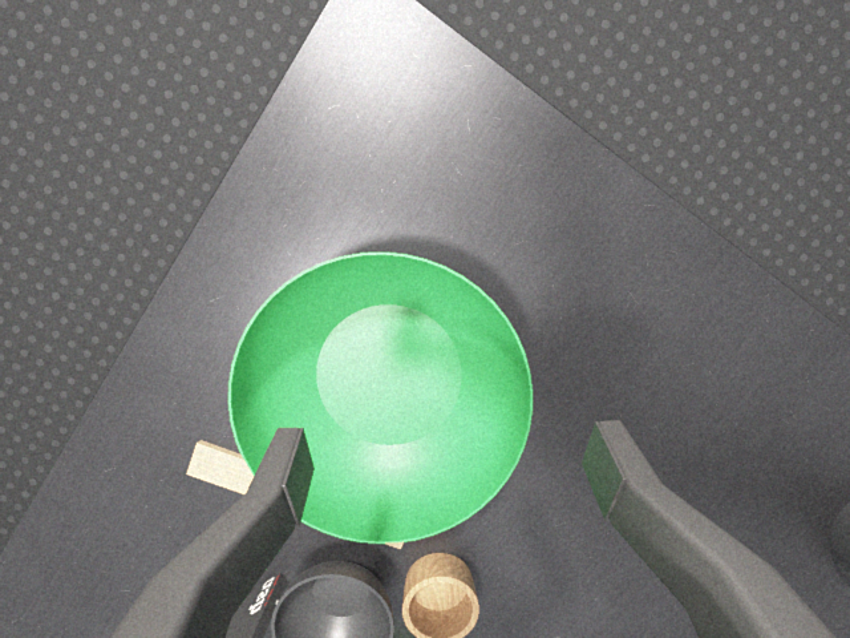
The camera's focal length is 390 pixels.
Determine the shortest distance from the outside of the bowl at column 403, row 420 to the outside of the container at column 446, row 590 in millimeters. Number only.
72
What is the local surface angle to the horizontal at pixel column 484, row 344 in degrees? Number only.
47
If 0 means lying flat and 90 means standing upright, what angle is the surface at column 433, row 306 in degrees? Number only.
37
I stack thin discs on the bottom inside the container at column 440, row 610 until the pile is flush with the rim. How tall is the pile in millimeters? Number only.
25
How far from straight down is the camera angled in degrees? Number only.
8
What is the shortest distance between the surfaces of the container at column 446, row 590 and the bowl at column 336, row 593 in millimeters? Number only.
8
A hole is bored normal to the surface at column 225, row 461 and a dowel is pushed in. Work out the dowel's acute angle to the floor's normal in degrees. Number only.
1
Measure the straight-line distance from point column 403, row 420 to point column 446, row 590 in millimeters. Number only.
162
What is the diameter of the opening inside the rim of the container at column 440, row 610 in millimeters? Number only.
52
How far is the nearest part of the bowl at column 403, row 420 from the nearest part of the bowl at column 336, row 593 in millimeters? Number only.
57
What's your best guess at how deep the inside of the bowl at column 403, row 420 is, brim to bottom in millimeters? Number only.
62
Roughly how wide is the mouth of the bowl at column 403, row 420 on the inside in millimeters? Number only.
187
